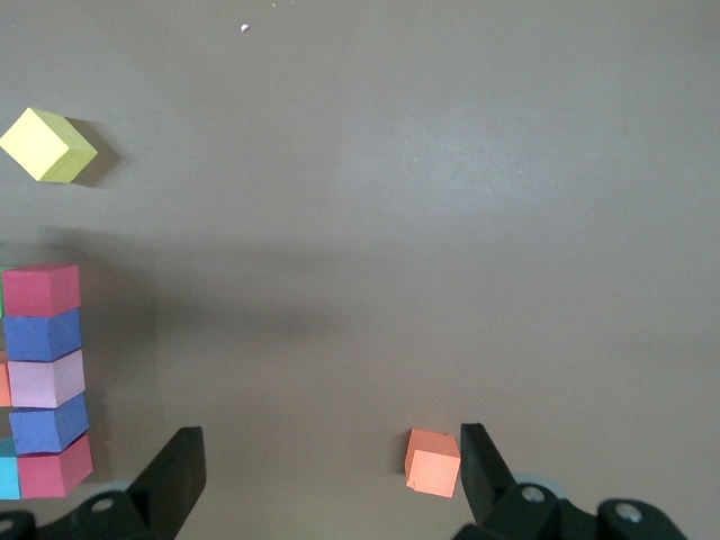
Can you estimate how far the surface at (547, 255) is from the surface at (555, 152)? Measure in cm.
~13.4 cm

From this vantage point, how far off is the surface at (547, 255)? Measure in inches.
About 22.8 in from the camera.

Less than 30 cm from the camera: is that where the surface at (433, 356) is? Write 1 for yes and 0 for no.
0

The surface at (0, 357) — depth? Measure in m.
0.591 m from the camera.

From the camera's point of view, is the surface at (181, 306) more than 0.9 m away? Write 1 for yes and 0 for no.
0

